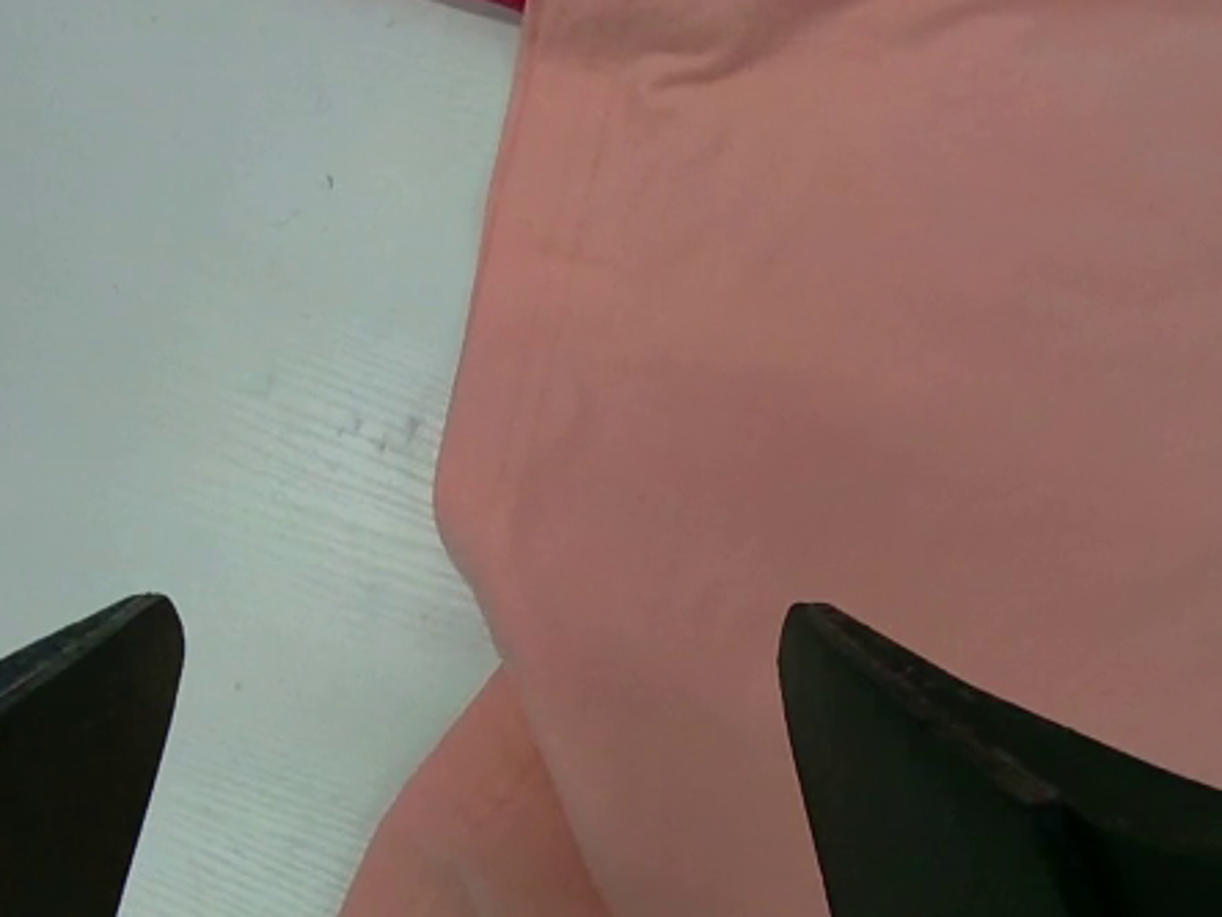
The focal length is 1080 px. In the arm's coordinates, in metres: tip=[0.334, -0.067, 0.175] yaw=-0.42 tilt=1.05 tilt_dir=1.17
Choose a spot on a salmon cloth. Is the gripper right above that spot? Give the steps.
Salmon cloth: at (948, 260)
Going straight down, the gripper lands at: (511, 651)
Error right in the image ≈ 0.126 m
Error up in the image ≈ 0.112 m
Image right, in the arm's axes = (cos(yaw), sin(yaw)) = (cos(-0.42), sin(-0.42)) = (0.913, -0.408)
Image up, in the arm's axes = (-sin(yaw), cos(yaw)) = (0.408, 0.913)
Move = error right × image right + error up × image up = 0.126 × (0.913, -0.408) + 0.112 × (0.408, 0.913) = (0.161, 0.051) m
Goal = tip + move = (0.334, -0.067) + (0.161, 0.051) = (0.495, -0.016) m
Distance to move = √(0.161² + 0.051²) = 0.169 m
Lined up (within 0.02 m)? 0.169 ≥ 0.02, so no
